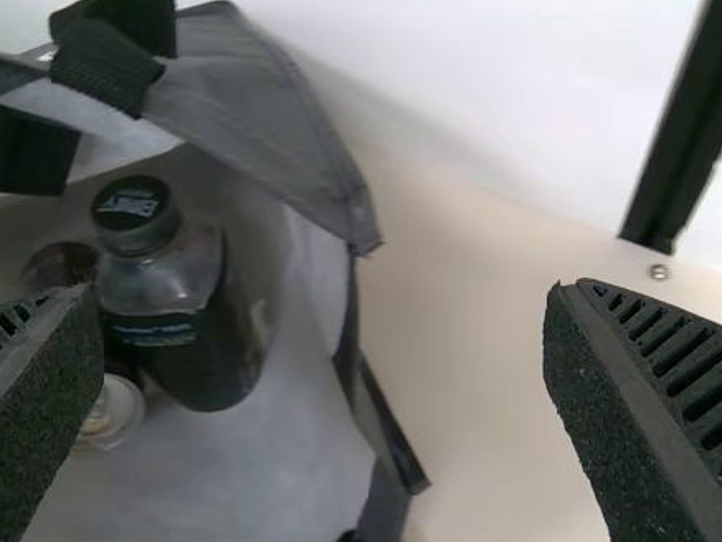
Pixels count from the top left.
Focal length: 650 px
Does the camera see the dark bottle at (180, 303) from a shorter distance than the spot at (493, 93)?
Yes

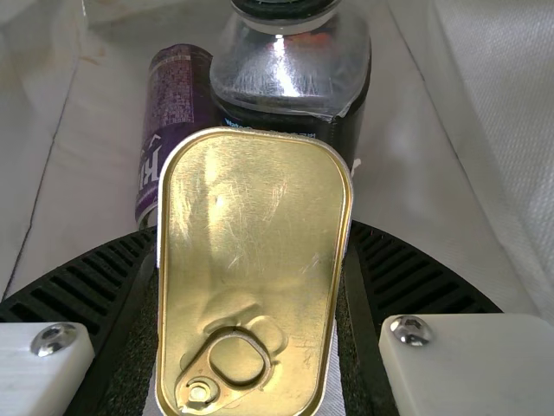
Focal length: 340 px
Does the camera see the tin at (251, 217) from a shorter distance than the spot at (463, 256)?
Yes

